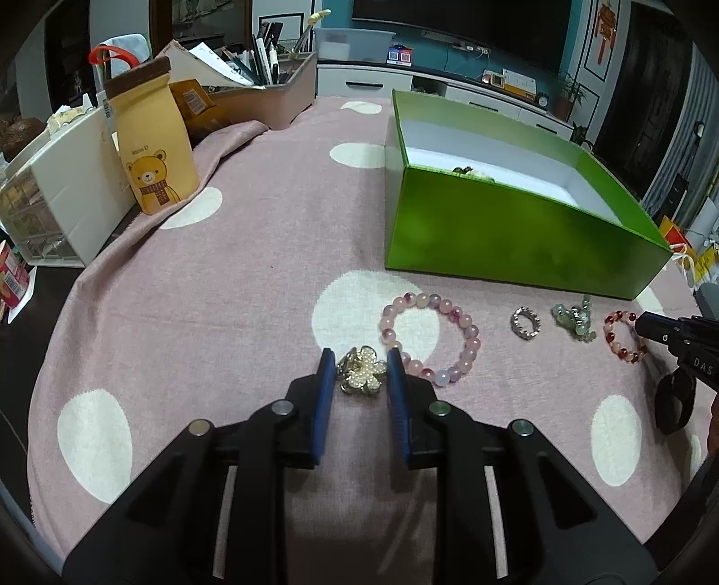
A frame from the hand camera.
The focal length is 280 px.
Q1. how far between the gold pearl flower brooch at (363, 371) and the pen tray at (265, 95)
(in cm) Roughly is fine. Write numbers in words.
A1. Thirty-five centimetres.

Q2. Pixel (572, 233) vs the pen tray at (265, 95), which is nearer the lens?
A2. Pixel (572, 233).

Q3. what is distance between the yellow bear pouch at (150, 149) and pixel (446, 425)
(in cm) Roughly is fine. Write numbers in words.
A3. Twenty-seven centimetres.

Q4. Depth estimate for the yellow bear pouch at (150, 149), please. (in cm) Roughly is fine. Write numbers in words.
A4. Sixteen centimetres.

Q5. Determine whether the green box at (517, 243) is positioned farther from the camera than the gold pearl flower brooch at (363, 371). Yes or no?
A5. Yes.

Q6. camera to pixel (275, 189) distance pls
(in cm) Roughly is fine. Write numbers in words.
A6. Twenty-three centimetres.

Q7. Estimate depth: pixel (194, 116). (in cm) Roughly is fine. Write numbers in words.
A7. Twenty-five centimetres.

